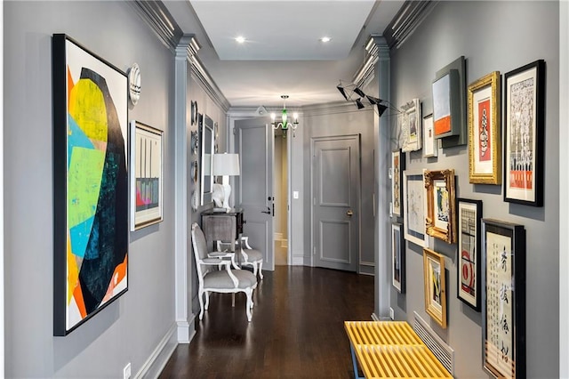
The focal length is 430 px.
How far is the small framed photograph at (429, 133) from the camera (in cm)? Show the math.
Opposite edges: (430, 114), (430, 158)
Physical size ≈ 27.5 cm
Size in pixels = 158 - 114 = 44 px
Depth = focal length * physical size / size in pixels = 430 * 27.5 / 44 = 268.8 cm
